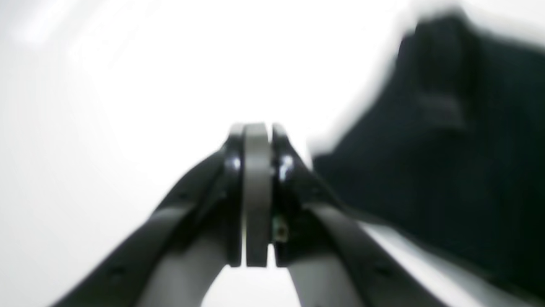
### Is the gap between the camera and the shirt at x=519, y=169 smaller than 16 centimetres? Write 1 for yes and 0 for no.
0

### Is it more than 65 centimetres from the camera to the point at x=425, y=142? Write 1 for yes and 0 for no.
0

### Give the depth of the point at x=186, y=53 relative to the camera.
39.5 centimetres.

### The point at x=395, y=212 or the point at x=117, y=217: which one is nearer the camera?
The point at x=395, y=212.

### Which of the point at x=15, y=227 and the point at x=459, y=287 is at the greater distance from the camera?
The point at x=15, y=227.

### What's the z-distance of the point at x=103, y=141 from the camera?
38.3 centimetres.

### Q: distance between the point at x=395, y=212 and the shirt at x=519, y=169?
8.4 centimetres.

